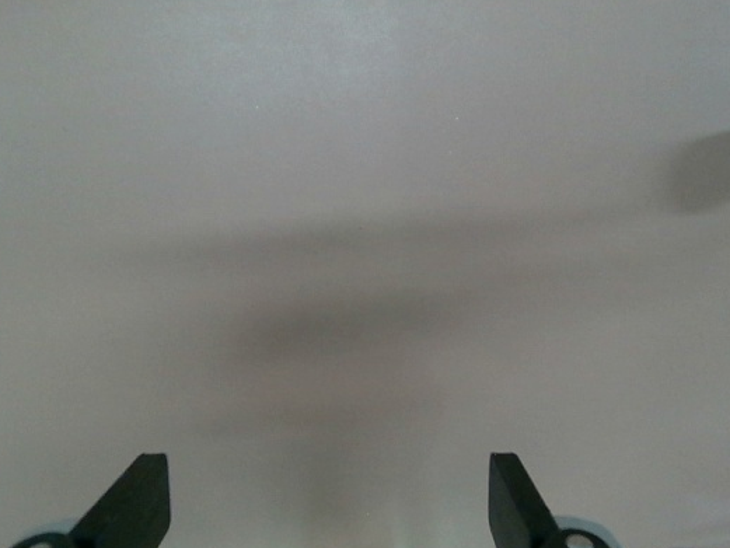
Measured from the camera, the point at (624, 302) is 59.9 cm away.
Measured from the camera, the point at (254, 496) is 63.6 cm away.
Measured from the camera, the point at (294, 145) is 52.6 cm away.
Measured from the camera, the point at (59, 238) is 53.5 cm away.
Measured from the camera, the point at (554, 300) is 59.2 cm away.
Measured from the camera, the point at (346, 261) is 56.3 cm away.
